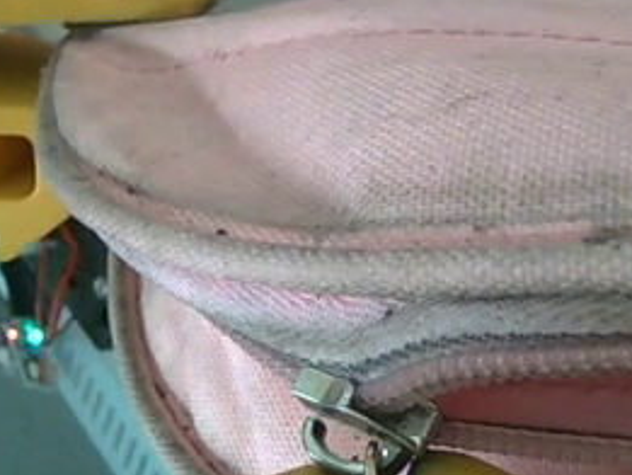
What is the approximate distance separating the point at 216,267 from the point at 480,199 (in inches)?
1.02

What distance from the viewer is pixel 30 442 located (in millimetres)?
539

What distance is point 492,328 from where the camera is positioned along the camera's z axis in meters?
0.08

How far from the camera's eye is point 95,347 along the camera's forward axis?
48.0 centimetres

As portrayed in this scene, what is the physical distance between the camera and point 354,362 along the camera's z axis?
8.8 cm

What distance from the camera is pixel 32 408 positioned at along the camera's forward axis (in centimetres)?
53.5

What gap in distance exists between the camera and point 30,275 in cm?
53.5

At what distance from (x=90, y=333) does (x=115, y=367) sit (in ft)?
0.07

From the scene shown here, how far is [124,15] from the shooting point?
0.13 meters

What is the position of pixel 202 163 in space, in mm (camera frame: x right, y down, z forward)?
(-12, -8, 103)

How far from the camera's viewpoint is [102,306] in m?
0.46

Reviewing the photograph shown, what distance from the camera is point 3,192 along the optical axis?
5.74 inches

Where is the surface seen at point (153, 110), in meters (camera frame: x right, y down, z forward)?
(-0.019, -0.015, 0.114)

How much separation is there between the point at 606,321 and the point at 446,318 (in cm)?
1.3

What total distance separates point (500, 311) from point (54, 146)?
60mm

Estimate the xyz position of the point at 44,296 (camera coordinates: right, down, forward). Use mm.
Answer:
(-140, 30, 511)

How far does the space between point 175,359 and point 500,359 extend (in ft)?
0.23

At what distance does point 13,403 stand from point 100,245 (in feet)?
0.50
